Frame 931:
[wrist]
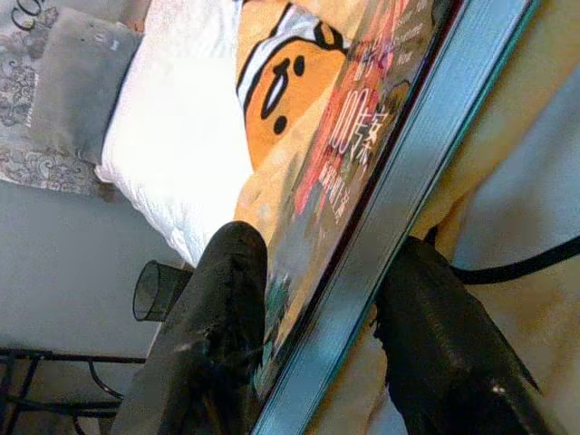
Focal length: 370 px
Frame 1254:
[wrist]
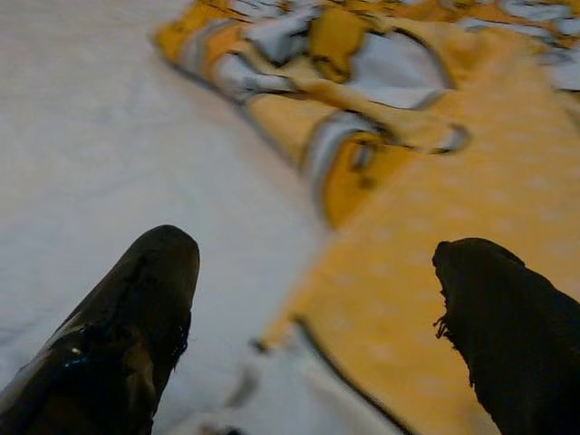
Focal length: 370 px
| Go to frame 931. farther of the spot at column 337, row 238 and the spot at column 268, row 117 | spot at column 268, row 117 |
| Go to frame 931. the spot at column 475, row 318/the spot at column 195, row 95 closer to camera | spot at column 475, row 318 |
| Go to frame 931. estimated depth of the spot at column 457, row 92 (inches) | 2.7 |
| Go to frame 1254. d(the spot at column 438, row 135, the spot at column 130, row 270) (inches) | 11.4 |
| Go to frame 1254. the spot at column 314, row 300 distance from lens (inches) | 9.0 |
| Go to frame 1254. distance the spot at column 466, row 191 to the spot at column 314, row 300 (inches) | 5.2 |
